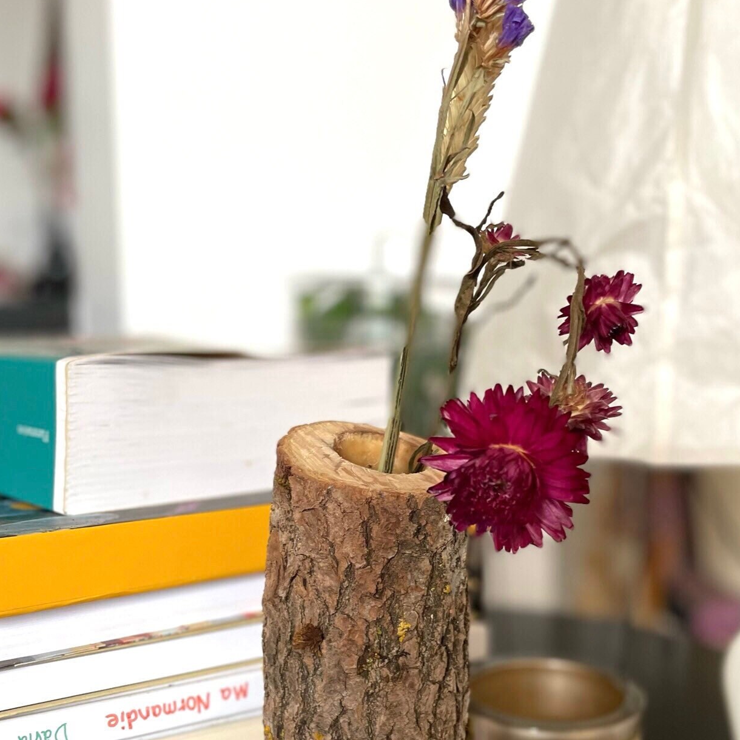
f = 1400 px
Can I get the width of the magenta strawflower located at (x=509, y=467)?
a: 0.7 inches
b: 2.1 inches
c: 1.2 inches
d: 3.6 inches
b
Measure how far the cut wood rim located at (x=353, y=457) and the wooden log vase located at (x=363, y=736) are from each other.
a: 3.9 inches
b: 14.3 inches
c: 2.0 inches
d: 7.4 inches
a
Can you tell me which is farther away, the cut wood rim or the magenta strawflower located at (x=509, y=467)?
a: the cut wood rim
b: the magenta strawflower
a
